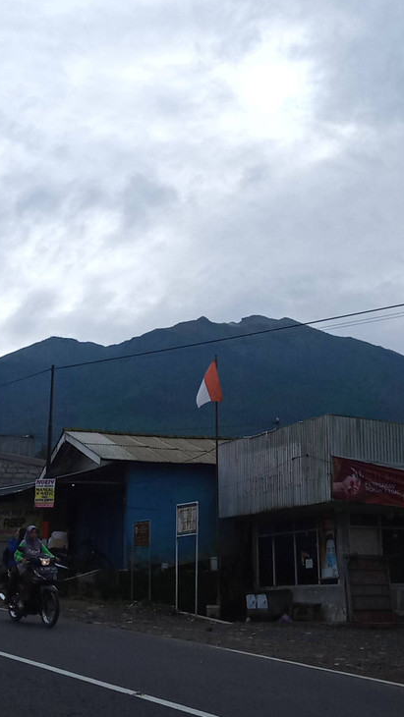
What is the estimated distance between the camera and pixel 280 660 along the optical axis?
13.5 meters

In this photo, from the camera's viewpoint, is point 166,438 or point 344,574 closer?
point 344,574

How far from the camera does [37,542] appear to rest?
16.8m

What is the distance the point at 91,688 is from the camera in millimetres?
9644

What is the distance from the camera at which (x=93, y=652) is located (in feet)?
41.4

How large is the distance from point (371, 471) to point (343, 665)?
9924mm

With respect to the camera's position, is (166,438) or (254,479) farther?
(166,438)

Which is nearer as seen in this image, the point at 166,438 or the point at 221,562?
the point at 221,562

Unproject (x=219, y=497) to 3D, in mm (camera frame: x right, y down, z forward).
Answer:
(549, 4278, 28258)

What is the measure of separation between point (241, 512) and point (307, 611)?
377 centimetres

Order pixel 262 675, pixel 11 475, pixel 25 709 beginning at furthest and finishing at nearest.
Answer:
pixel 11 475, pixel 262 675, pixel 25 709

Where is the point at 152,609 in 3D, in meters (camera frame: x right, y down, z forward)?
(-1.23, 6.34, 23.42)

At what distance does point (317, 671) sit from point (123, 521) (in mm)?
17899

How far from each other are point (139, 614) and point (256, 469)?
5917 mm

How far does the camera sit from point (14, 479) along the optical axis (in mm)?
40072

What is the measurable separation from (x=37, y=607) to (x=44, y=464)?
24549 millimetres

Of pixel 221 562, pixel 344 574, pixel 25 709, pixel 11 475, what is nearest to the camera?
pixel 25 709

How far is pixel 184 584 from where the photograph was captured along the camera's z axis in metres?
24.9

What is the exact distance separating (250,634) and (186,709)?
33.0ft

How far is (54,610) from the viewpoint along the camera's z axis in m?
16.1

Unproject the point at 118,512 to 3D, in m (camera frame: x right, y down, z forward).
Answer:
(-2.77, 5.11, 30.65)

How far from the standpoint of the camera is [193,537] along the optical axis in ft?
90.8

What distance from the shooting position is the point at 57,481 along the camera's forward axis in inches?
1222
